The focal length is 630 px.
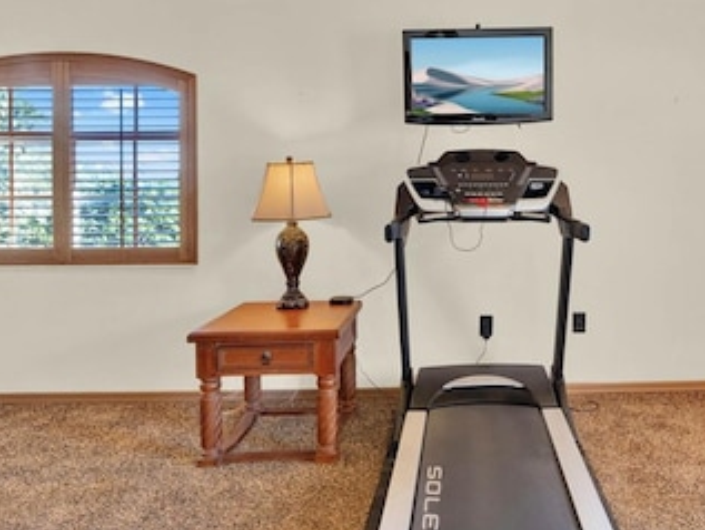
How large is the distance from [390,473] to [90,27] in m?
3.09

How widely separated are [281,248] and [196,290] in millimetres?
795

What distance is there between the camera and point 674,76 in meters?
3.34

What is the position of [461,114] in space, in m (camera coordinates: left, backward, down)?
(-0.64, -3.50, -0.87)

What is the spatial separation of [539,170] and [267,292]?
1.89 metres

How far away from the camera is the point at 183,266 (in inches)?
156

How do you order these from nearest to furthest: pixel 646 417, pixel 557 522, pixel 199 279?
1. pixel 557 522
2. pixel 646 417
3. pixel 199 279

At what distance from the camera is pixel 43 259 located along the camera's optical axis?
163 inches

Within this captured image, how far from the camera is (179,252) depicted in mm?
3993

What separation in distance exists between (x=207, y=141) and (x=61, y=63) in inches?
38.2

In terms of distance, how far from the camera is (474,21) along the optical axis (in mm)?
3501

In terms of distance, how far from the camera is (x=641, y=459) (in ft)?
9.10

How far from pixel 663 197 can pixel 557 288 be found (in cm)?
85

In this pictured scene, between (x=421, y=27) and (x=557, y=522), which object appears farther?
(x=421, y=27)

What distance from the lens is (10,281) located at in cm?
417

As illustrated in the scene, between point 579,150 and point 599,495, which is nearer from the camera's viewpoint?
point 599,495

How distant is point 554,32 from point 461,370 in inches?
79.2

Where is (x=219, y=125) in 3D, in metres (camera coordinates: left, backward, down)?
(0.75, -3.84, -0.83)

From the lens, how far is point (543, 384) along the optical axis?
3032 mm

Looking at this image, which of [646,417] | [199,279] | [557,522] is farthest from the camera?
[199,279]

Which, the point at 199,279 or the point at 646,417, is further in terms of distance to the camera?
the point at 199,279

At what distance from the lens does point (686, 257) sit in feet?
11.4

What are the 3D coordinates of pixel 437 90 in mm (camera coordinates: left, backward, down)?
(-493, -3496, -1008)
